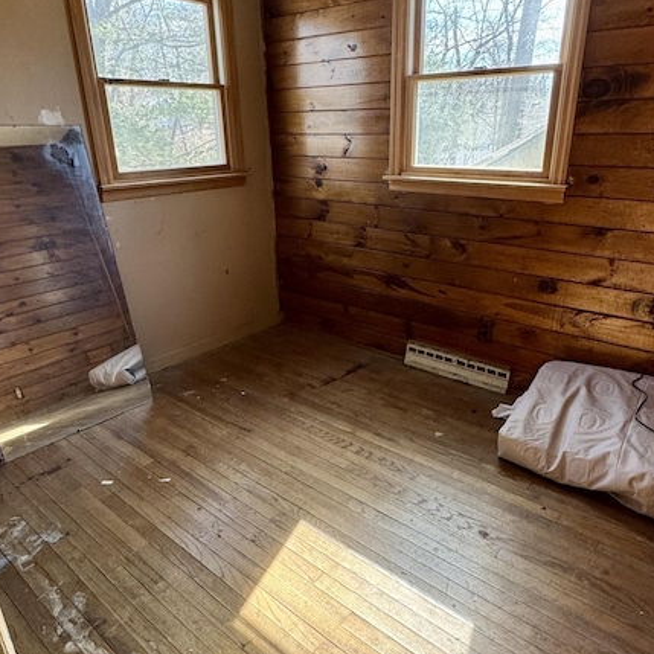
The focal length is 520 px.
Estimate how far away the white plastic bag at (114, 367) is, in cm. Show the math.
Edge pixels: (89, 383), (142, 354)
Real size ≈ 31.5 cm
Apparent size = √((142 − 89)² + (383 − 354)²) = 60 px
Distance = focal length × real size / apparent size = 520 × 31.5 / 60 = 273.0 cm
